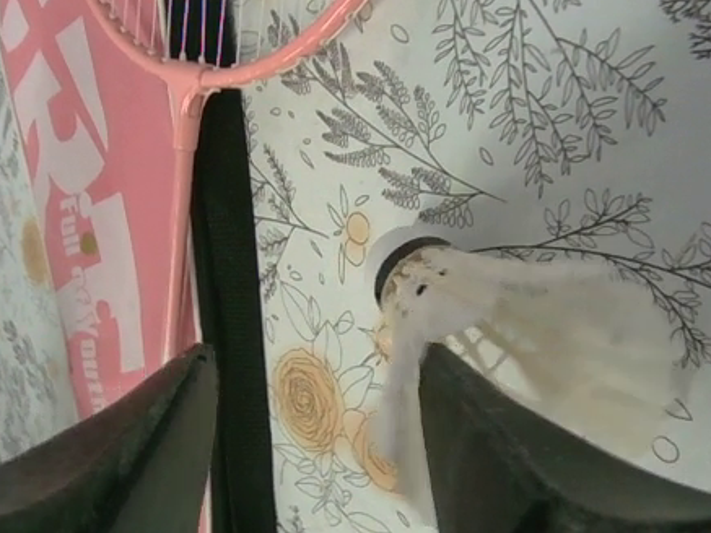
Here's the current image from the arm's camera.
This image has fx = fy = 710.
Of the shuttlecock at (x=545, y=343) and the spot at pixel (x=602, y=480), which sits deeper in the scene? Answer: The shuttlecock at (x=545, y=343) lies farther out.
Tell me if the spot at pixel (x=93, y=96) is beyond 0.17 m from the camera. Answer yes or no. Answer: yes
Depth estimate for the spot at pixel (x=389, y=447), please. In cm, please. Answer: It's roughly 23 cm from the lens.
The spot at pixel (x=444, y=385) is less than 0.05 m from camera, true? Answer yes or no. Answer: no
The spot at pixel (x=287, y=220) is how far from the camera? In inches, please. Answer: It's 10 in away.
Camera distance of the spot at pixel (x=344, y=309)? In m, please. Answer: I'd estimate 0.24 m.
